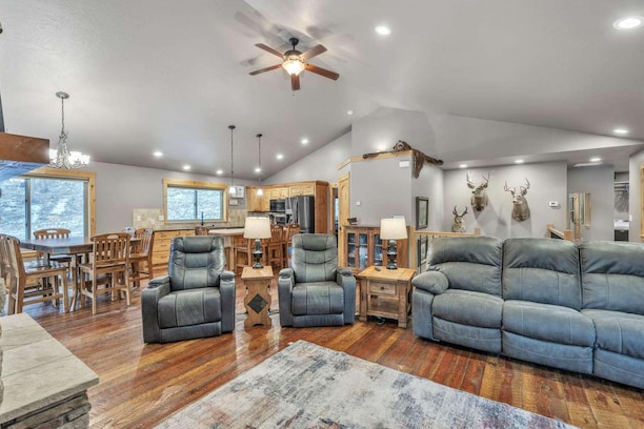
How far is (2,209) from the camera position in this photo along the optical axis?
5199mm

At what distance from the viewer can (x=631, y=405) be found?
2.02m

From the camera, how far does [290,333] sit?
10.5ft

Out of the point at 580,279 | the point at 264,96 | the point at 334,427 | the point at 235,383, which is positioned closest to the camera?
the point at 334,427

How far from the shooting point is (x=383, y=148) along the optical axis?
20.3ft

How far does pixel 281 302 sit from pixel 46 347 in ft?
6.98

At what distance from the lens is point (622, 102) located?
3.19 meters

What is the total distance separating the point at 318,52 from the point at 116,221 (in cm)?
590

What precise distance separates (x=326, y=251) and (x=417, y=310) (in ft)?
4.38

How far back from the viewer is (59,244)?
3910 mm

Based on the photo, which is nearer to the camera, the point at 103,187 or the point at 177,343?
the point at 177,343

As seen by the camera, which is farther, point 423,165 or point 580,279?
point 423,165

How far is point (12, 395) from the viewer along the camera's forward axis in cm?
108

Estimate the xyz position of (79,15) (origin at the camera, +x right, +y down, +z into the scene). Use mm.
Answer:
(-2485, -2045, 3084)

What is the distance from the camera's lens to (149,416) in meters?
1.94

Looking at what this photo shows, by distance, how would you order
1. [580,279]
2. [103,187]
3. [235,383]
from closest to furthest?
[235,383] < [580,279] < [103,187]

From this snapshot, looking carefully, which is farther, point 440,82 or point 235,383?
point 440,82

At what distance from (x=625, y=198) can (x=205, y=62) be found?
34.9 ft

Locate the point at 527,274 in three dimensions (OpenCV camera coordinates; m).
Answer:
(2.07, 0.61, 2.93)

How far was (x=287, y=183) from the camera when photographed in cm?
849

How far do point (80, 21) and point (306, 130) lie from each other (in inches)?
171

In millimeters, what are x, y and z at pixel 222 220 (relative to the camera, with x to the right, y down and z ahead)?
(-2900, 171, 8677)

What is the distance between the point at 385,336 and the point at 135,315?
3.13 metres
